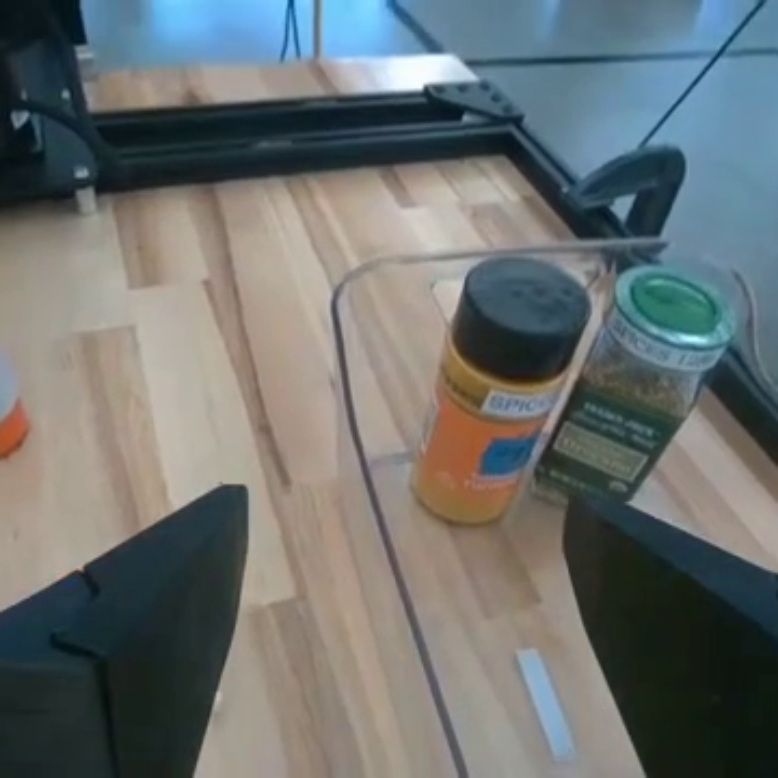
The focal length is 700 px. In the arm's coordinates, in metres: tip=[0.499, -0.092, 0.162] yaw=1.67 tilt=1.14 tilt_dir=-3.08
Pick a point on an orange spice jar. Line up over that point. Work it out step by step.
Orange spice jar: at (502, 390)
Where the gripper would land: below the picture
Gap right in the picture ≈ 0.046 m
Gap up in the picture ≈ 0.109 m
Picture right, in the arm's axes = (cos(yaw), sin(yaw)) = (cos(1.67), sin(1.67)) = (-0.099, 0.995)
Picture up, in the arm's axes = (-sin(yaw), cos(yaw)) = (-0.995, -0.099)
Move = gap right × picture right + gap up × picture up = 0.046 × (-0.099, 0.995) + 0.109 × (-0.995, -0.099) = (-0.113, 0.035) m
Goal = tip + move = (0.499, -0.092) + (-0.113, 0.035) = (0.386, -0.057) m
Distance to move = √((-0.113)² + 0.035²) = 0.118 m
Lined up to begin with (within 0.02 m)? 0.118 ≥ 0.02, so no
